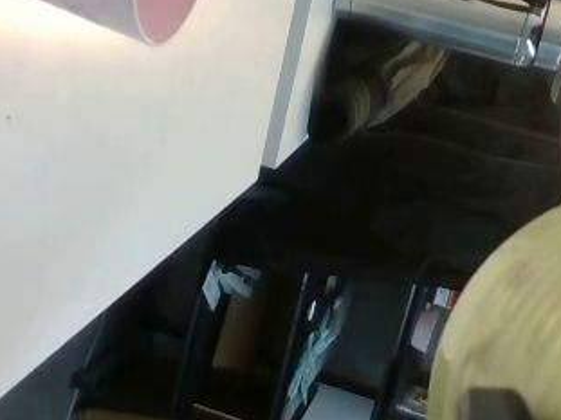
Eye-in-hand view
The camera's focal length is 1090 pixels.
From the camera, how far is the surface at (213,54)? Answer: 70.3 centimeters
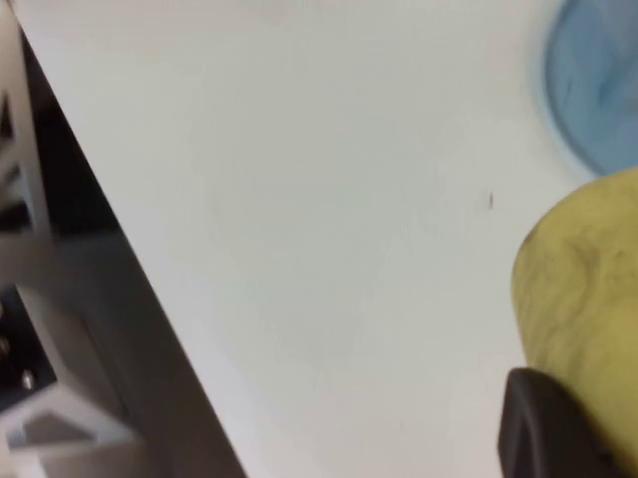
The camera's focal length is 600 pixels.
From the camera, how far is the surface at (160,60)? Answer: 40.3 centimeters
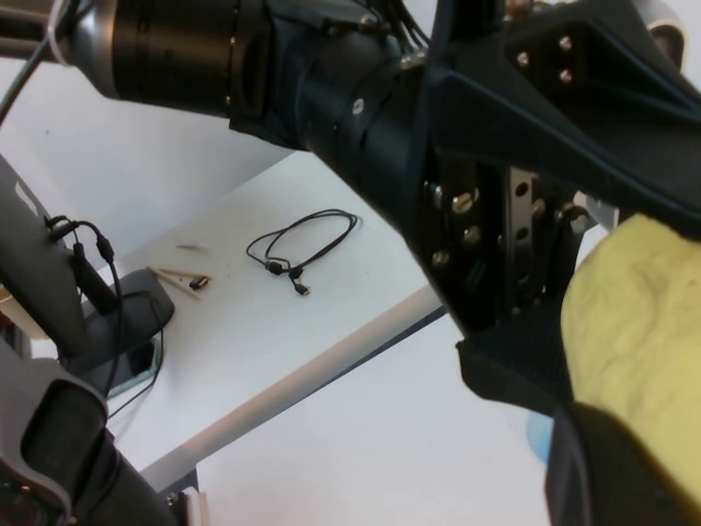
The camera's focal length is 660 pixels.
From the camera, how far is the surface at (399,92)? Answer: 20.0 centimeters
